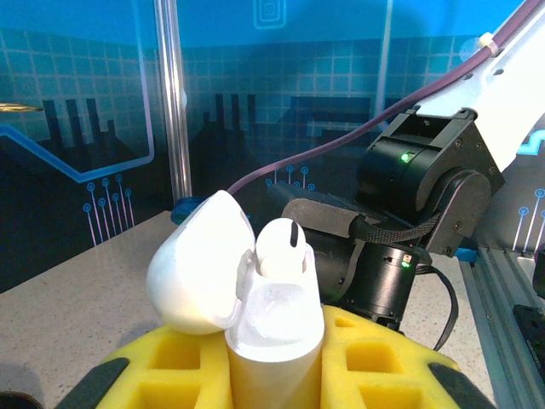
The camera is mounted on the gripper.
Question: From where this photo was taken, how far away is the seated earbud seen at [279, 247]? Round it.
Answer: about 9 centimeters

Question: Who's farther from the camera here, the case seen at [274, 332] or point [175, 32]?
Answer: point [175, 32]

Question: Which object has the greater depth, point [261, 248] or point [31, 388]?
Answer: point [31, 388]

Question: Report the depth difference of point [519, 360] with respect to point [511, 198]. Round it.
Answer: about -23 centimeters

